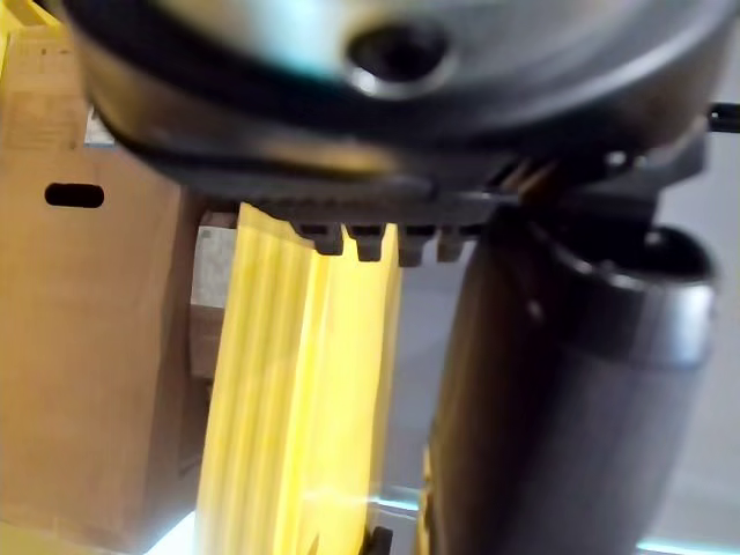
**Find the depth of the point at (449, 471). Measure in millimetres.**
Close to 70 mm.

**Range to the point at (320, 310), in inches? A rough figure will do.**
Roughly 8 in from the viewpoint.

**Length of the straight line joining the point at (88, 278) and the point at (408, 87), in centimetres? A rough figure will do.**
About 54 cm, straight-line.

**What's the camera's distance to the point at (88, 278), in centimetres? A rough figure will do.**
Approximately 43 cm.

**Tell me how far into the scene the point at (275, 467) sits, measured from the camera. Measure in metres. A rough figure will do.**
It's about 0.19 m away.

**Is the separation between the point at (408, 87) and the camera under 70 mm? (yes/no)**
Yes

